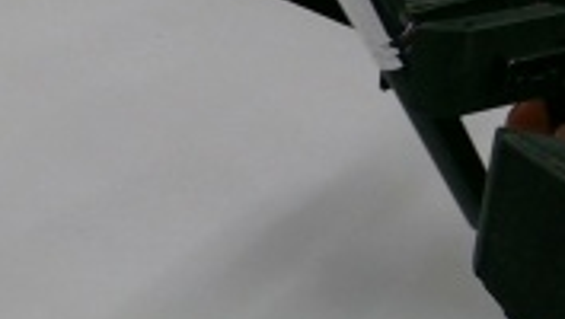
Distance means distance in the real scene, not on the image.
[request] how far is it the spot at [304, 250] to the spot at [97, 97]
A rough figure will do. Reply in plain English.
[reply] As the crow flies, the spot at [304, 250] to the spot at [97, 97] is 15 cm.
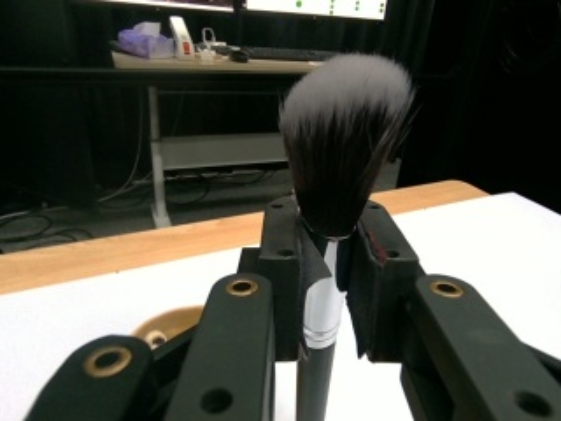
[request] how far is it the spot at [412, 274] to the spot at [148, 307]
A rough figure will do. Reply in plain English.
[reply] As the crow flies, the spot at [412, 274] to the spot at [148, 307] is 30 cm.
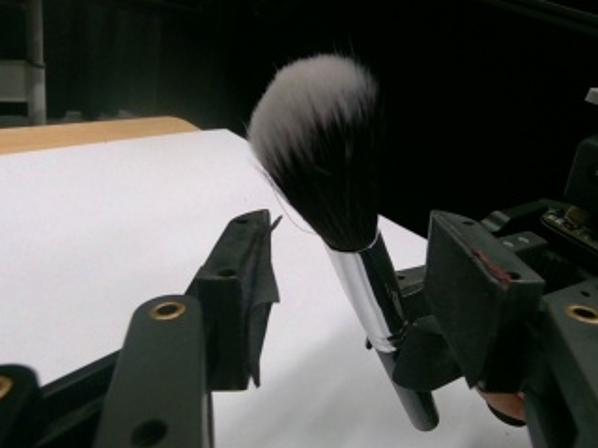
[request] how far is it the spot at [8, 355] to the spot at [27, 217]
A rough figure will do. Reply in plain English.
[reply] As the crow flies, the spot at [8, 355] to the spot at [27, 217] is 14 cm.
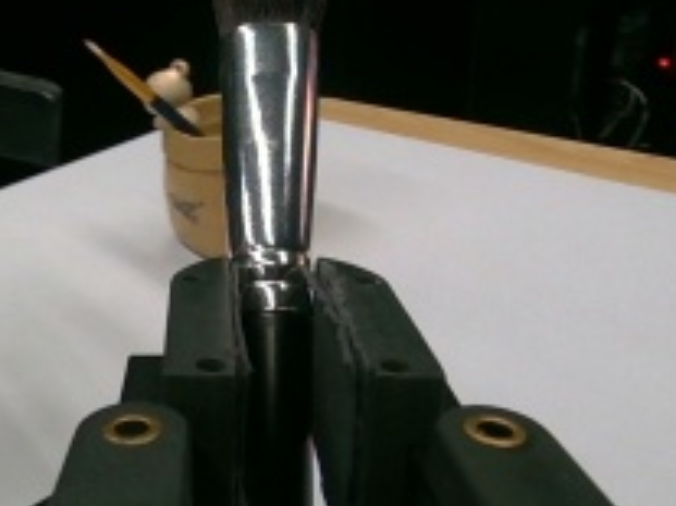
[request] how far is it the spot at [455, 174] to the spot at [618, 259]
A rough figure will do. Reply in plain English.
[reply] As the crow flies, the spot at [455, 174] to the spot at [618, 259] is 14 cm.
